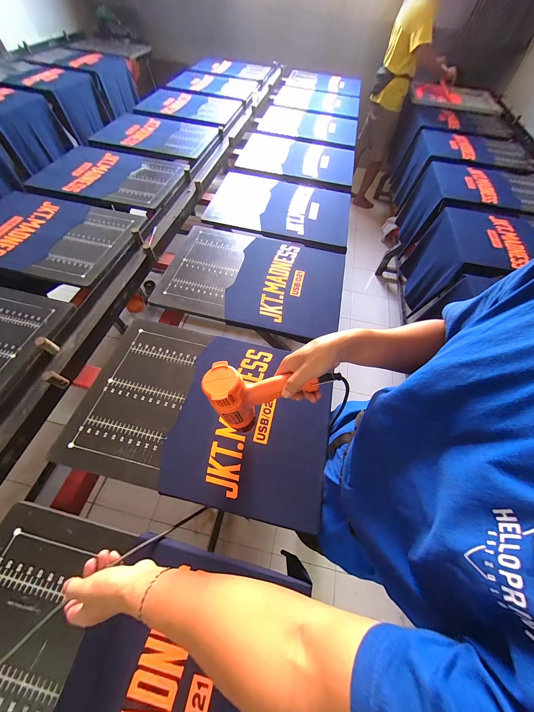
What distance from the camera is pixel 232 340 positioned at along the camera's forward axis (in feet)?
2.222

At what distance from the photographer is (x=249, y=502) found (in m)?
0.485

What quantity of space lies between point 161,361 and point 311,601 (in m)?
0.562

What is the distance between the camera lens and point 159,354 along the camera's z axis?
0.642 m

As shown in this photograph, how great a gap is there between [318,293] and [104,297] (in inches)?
27.38

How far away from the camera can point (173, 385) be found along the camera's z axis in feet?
1.975

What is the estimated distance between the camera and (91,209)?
3.179 ft

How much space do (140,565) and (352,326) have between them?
1.826 m

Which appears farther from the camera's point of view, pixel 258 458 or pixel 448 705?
pixel 258 458

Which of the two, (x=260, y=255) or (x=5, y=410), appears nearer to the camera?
(x=5, y=410)

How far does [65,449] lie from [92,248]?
719 mm

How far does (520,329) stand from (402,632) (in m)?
0.280

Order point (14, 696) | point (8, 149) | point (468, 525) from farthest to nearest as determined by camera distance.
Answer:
point (8, 149), point (14, 696), point (468, 525)

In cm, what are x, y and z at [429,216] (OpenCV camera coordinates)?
(88.5, -76.3, 126.6)

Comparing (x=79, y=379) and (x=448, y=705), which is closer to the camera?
(x=448, y=705)

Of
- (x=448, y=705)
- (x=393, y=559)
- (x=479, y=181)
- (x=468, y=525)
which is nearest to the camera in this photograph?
(x=448, y=705)

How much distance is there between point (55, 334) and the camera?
640 millimetres

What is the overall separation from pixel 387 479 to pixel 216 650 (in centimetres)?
26.5

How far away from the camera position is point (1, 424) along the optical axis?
0.538m

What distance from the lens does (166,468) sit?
50.7 centimetres

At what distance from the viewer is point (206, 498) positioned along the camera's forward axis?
48.4 centimetres

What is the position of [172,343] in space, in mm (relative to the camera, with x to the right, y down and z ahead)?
(-270, -35, 661)

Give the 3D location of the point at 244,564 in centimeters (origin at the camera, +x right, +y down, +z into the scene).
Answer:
(-4.3, 39.3, 43.7)
